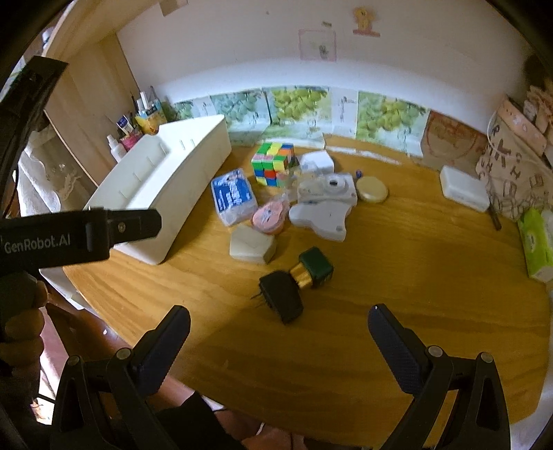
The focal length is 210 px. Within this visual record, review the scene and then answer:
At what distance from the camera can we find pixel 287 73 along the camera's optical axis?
0.34 meters

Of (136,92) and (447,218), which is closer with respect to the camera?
(447,218)

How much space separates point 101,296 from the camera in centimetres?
28.4

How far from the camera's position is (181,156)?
0.46 meters

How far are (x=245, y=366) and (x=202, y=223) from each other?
0.749ft

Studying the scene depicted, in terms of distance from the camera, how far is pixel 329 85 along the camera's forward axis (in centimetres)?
34.2

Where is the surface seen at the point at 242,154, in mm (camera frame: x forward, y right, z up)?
(417, -80, 190)

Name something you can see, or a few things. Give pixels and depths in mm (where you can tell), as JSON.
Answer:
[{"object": "colour cube", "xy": [273, 164], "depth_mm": 307}, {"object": "green-and-gold block", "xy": [315, 264], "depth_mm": 229}, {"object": "blue-labelled clear case", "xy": [233, 196]}, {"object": "beige wedge", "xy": [252, 246], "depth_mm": 267}, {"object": "big white bin", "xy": [194, 173], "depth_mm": 324}]

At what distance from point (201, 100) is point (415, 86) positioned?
0.52 metres

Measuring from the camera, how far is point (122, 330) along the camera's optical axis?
0.817 feet

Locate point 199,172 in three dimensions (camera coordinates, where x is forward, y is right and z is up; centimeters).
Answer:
(33.7, -14.0, 12.5)

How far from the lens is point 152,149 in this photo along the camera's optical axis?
0.44 meters

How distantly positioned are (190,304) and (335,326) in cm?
18.7

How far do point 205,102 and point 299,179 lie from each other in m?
0.41

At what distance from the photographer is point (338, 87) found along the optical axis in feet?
1.11

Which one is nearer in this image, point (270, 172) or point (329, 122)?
point (270, 172)

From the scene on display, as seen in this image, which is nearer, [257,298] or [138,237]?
[138,237]

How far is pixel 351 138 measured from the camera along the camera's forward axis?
1.319 feet
